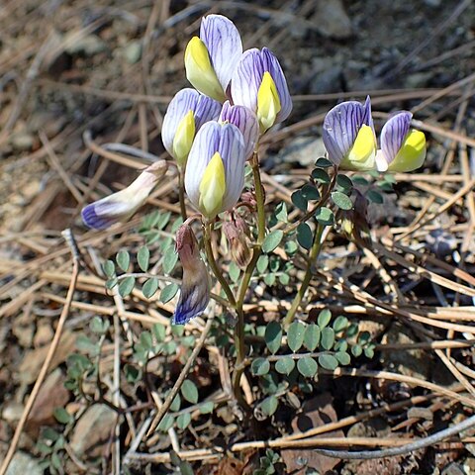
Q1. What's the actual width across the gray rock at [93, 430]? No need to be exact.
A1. 1 centimeter

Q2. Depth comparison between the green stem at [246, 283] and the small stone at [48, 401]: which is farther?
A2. the small stone

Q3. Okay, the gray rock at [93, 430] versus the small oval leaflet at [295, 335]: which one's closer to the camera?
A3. the small oval leaflet

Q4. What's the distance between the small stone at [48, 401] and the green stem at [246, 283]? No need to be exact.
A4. 9 centimeters

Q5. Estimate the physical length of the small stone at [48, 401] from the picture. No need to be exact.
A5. 2 centimeters

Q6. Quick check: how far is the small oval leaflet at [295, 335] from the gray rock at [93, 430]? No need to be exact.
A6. 8 centimeters

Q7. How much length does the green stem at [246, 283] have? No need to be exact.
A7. 7 centimeters

